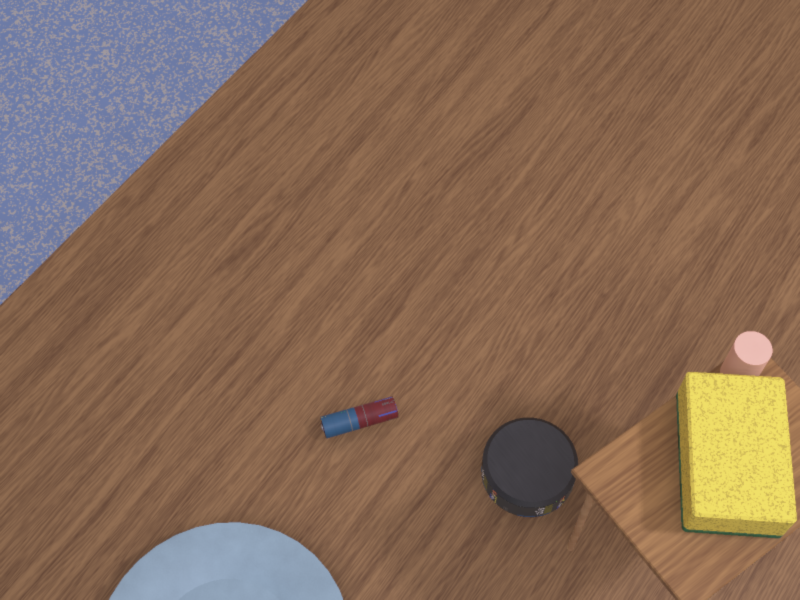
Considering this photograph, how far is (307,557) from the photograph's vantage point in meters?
1.003

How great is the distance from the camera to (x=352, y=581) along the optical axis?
1.010 m

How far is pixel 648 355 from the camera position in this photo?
1.109m

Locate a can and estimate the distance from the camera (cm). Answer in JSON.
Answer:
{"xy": [529, 467], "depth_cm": 102.1}

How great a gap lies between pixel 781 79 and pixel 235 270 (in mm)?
629

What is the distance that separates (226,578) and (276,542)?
53 mm

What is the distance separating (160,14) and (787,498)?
191.5cm

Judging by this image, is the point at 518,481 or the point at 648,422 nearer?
the point at 648,422

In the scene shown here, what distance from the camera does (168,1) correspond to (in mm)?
2408

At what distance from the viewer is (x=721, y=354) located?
1109 millimetres

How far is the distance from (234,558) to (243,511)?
4.7 cm

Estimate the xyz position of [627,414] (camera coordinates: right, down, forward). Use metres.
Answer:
(0.213, 0.107, 1.081)

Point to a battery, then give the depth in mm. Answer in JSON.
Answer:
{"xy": [359, 417], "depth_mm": 1061}

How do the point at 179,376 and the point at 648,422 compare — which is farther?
the point at 179,376

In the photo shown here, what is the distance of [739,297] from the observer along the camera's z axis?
3.733ft

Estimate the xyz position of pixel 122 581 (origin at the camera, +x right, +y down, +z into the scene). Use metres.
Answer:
(-0.239, 0.242, 0.995)

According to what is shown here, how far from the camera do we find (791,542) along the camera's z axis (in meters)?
1.021

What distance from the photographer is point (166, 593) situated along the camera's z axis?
1.000m

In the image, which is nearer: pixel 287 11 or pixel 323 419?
pixel 323 419
